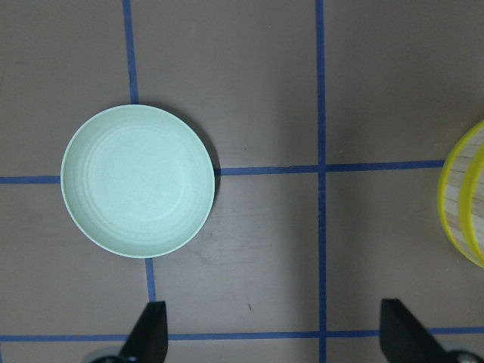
Right or left: which way to slide the gripper toward the pale green plate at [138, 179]?
Left!
How far away from the viewer does the pale green plate sit? [millimetres]
Roughly 473 mm from the viewpoint.
